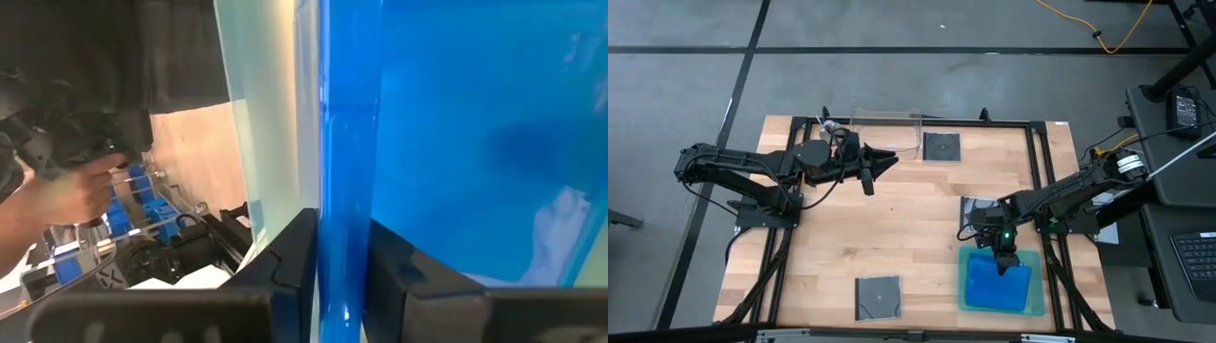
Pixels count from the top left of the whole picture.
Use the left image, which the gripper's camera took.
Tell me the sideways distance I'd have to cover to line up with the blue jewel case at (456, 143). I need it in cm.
Right by 6.4 centimeters
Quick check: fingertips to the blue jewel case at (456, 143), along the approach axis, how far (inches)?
1.9 inches
